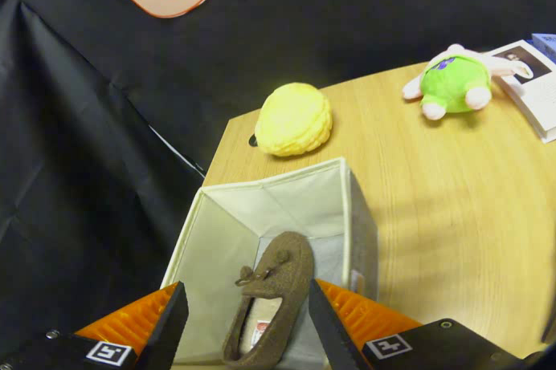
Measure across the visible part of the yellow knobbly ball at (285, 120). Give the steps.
Actual size ≈ 14.3 cm
Opposite edges: (256, 120), (333, 120)
Size in the image = 333 - 256 = 77 px
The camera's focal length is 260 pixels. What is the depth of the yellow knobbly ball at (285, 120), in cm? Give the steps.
Depth = focal length * actual size / size in the image = 260 * 14.3 / 77 = 48.3 cm
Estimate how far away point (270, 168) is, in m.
0.556
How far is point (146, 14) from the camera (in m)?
0.599
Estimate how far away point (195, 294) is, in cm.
27.5
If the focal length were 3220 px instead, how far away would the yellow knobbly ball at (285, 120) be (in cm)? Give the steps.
Depth = focal length * actual size / size in the image = 3220 * 14.3 / 77 = 598.0 cm
